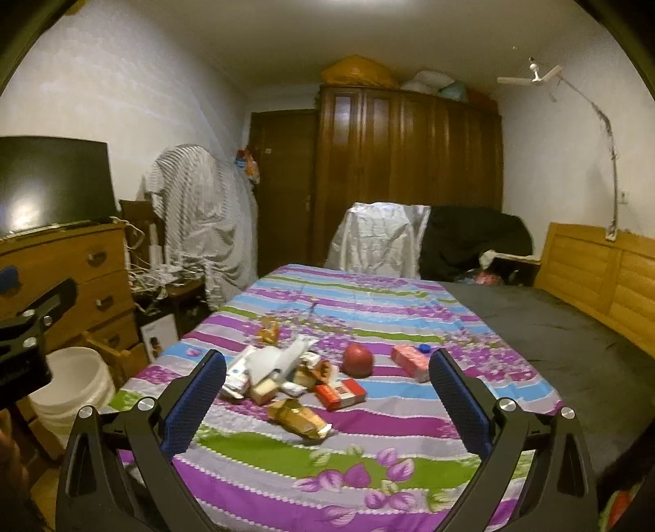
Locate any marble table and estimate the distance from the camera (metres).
Marble table not found.

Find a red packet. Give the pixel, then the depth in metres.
(x=339, y=393), 0.4 m

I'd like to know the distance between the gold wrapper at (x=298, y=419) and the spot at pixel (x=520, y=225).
2.3 m.

